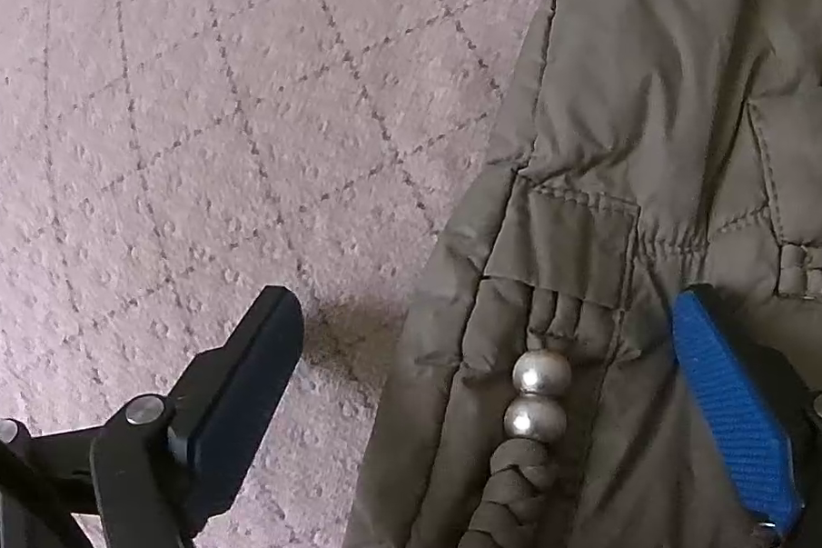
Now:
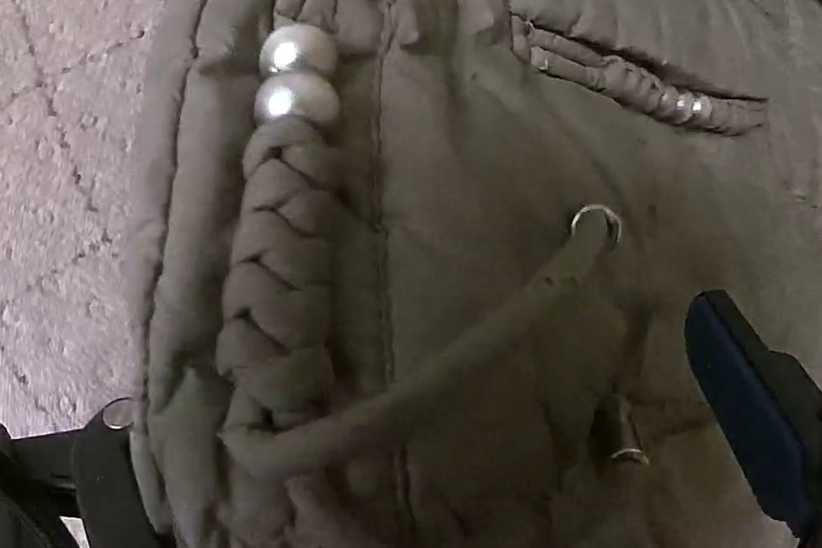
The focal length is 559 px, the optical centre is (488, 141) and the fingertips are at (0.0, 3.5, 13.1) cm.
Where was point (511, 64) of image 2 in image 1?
[781, 305]
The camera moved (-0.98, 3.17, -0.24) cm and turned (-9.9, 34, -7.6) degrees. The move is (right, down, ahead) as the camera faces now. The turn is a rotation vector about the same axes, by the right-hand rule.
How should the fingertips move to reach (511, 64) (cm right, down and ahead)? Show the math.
In image 1: (781, 305)
Lens distortion: too large to triangulate
Depth: about 15.4 cm
Right of the camera = (x - centre x) * depth / focal length = (511 - 488) * 15.4 / 559 = 0.6 cm
Down from the camera = (y - centre y) * depth / focal length = (64 - 141) * 15.4 / 559 = -2.1 cm
Offset = (right, down, depth) - fingertips = (0.6, -2.1, 15.4) - (0.0, 3.5, 13.1) = (0.6, -5.6, 2.3) cm
Is that point where the fingertips would close? no
